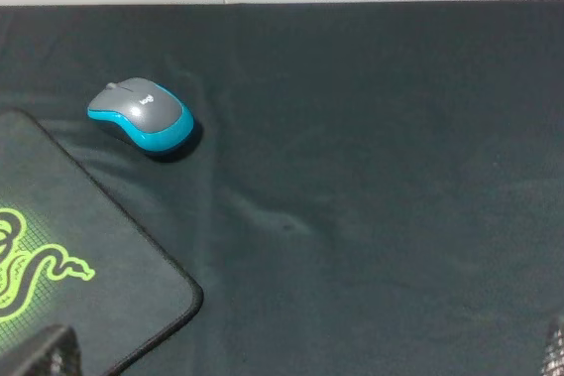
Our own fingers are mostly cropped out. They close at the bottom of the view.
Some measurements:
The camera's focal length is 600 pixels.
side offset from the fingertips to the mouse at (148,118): left: 11 centimeters
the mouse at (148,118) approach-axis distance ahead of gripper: 36 centimeters
